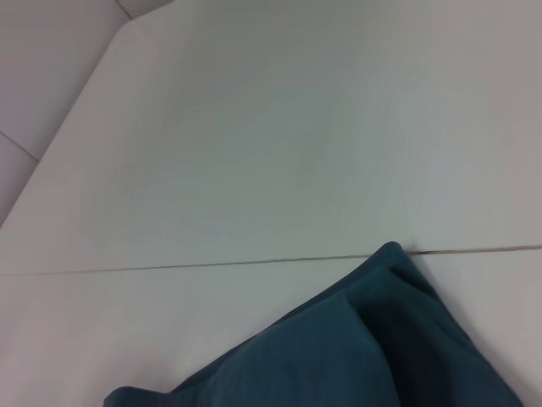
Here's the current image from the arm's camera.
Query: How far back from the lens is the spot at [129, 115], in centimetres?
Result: 81.3 cm
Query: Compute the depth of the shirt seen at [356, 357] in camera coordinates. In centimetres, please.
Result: 33.6 cm
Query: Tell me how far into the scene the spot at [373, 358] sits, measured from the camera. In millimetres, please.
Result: 331 mm
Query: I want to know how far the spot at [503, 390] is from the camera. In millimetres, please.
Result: 301 mm
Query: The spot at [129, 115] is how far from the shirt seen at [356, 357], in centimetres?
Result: 60.5 cm
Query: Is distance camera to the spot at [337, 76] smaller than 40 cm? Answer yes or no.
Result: No
